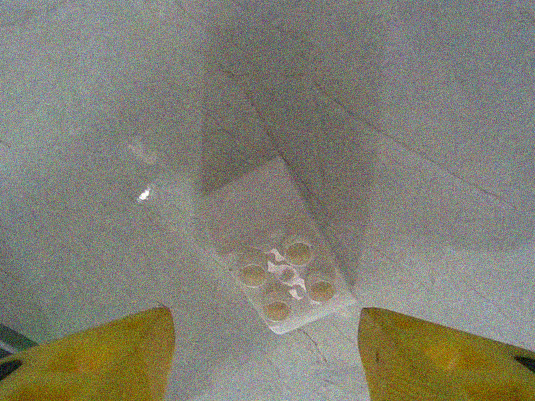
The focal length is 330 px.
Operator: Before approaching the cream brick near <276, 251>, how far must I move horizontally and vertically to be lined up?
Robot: Right by 4 millimeters, up by 12 millimeters
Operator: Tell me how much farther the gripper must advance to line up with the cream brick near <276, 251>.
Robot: 20 millimeters
